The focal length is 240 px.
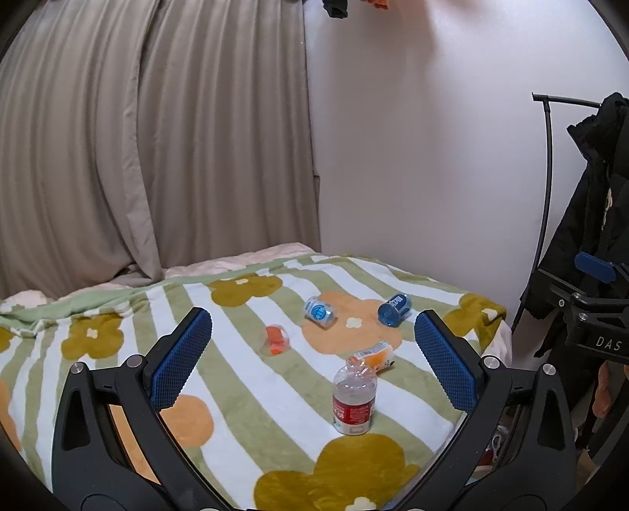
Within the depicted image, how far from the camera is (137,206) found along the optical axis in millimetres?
725

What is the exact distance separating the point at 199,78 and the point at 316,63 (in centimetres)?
68.2

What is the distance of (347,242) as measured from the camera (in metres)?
1.245

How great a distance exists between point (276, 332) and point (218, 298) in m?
0.260

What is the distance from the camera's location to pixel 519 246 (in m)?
0.590

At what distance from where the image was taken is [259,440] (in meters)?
0.283

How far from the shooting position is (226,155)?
1103 millimetres

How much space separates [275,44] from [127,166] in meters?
1.098

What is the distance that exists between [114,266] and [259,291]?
26.23 inches

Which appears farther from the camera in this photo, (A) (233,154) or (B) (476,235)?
(A) (233,154)

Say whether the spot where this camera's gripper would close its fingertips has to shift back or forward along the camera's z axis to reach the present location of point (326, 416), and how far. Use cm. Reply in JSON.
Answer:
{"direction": "forward", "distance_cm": 20.7}

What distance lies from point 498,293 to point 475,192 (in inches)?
14.49

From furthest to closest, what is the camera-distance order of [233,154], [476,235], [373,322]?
[233,154] > [476,235] > [373,322]

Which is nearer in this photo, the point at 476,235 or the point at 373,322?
the point at 373,322

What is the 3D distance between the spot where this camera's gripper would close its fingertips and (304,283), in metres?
0.656

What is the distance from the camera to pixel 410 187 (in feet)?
2.978

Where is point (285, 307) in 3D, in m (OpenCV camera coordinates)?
(-0.080, 0.186, 0.671)

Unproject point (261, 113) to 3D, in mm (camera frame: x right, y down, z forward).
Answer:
(-285, -703, 1164)

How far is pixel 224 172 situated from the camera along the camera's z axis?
111.3 cm

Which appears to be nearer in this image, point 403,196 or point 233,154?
point 403,196

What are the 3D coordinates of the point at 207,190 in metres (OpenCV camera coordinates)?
(-0.510, -0.251, 1.071)

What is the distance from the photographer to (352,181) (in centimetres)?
114.4

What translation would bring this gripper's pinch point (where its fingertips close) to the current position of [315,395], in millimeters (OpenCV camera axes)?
(4, 250, 257)

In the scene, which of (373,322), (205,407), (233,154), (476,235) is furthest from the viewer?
(233,154)

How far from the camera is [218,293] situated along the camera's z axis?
0.718m

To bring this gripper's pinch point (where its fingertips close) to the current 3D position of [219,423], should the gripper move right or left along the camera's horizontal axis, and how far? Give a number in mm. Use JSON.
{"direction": "left", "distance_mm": 163}

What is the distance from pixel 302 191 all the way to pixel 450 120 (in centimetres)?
86.5
